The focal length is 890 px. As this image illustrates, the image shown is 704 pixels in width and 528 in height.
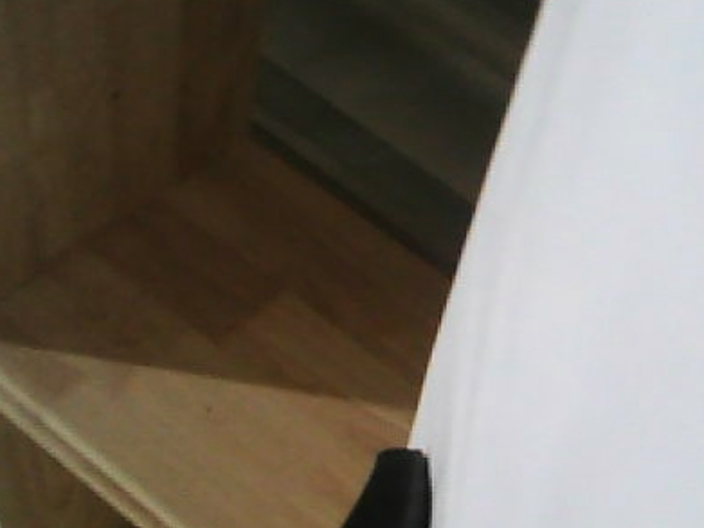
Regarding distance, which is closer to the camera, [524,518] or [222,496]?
[524,518]

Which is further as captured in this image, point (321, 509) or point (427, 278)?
point (427, 278)

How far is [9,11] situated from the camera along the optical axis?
499mm

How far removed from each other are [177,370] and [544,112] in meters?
0.583

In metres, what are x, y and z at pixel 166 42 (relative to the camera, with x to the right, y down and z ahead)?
(-0.124, -0.149, 0.621)

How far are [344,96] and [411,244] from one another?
0.506 ft

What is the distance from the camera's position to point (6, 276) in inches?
25.08

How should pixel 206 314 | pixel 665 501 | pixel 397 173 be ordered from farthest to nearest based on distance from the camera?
pixel 397 173 > pixel 206 314 > pixel 665 501

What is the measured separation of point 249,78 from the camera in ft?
2.417

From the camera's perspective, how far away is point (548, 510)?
6.4 cm

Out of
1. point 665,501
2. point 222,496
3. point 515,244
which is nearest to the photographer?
point 665,501

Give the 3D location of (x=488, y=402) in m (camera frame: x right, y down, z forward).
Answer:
(0.013, 0.013, 0.082)

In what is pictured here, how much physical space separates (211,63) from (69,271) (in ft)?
0.606

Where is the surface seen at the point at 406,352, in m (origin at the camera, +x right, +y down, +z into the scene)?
(0.042, 0.069, 0.688)

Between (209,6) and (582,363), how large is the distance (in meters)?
0.612

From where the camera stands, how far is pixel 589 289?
0.061 meters

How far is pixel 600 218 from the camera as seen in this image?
0.199 ft

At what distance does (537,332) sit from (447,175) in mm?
749

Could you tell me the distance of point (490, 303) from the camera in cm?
8.9

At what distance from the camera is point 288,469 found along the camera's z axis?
0.604m

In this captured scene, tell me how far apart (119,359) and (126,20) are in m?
0.227

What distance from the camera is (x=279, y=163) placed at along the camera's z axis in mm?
789

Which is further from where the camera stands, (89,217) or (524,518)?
(89,217)
